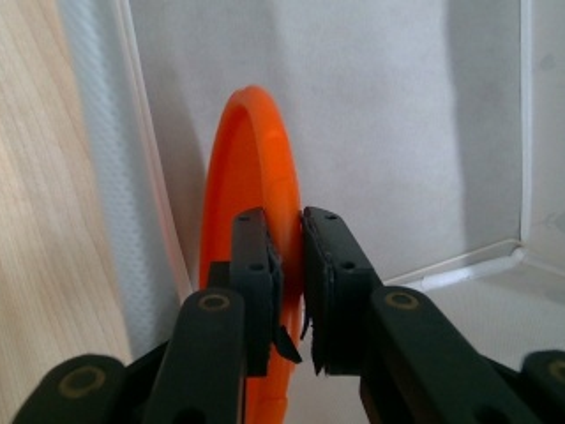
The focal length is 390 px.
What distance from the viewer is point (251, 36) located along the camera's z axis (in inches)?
9.23

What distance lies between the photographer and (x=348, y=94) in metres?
0.26

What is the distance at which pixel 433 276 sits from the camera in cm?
30.6

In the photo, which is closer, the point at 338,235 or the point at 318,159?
the point at 338,235

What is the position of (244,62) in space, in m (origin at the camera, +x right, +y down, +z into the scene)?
(-0.024, -0.093, 0.237)

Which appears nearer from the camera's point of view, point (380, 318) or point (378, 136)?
point (380, 318)

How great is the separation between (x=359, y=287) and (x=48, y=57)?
0.727 ft

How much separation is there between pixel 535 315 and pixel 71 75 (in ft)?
1.08

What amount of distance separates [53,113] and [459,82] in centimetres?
26.8

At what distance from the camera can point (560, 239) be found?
295mm

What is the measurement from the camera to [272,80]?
9.61 inches

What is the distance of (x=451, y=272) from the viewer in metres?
0.31

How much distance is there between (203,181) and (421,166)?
15.6 centimetres

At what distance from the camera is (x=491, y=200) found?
0.31m

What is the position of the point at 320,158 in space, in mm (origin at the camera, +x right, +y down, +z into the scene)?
(25, -37, 263)

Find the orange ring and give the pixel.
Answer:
(253,166)

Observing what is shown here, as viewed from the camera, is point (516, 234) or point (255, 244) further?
point (516, 234)

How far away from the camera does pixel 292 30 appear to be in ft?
0.79
